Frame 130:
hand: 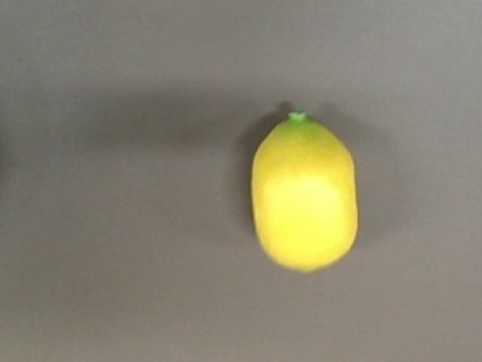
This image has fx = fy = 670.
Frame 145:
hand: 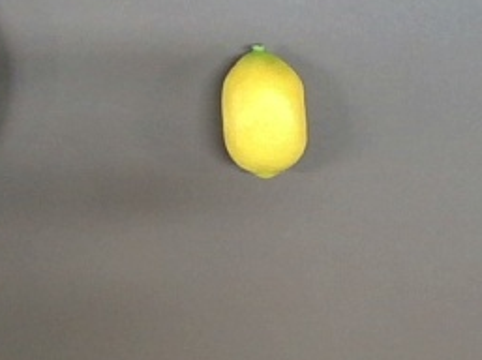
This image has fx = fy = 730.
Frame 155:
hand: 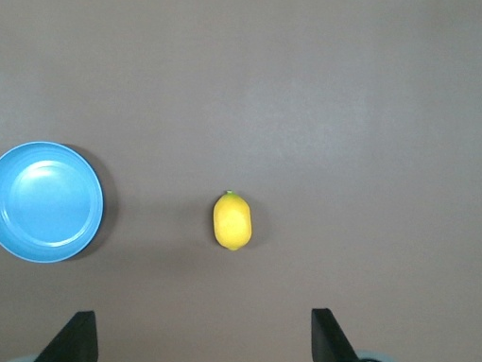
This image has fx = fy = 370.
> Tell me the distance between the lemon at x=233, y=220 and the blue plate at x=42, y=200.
323 mm
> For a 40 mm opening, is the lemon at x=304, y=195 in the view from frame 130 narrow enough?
no
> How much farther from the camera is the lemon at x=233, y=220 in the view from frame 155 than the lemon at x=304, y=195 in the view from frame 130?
194 mm
